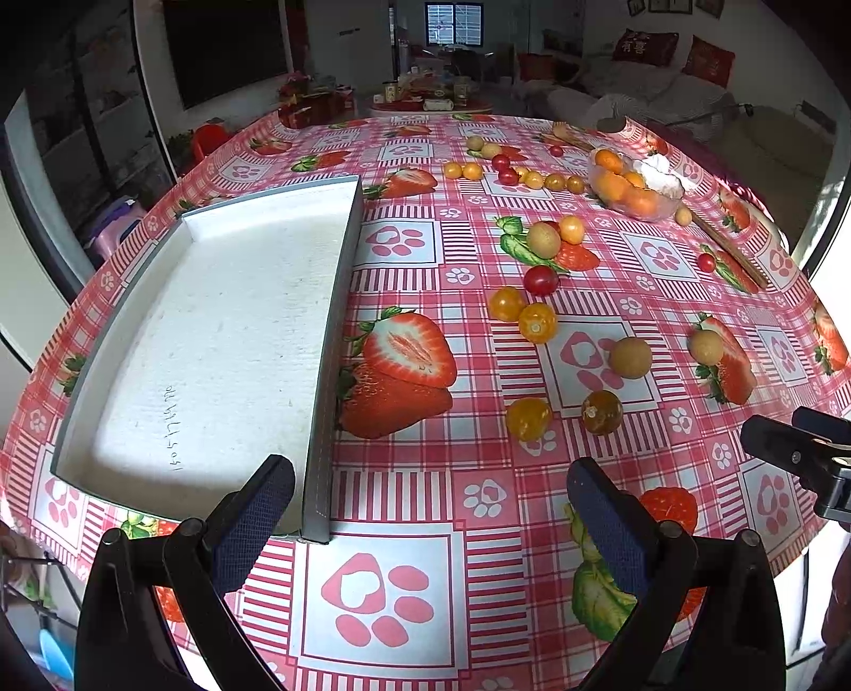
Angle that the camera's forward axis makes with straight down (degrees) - 38°
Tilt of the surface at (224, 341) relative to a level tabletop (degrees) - 1°
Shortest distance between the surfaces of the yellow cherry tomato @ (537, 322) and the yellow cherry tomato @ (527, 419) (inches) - 1.7 inches
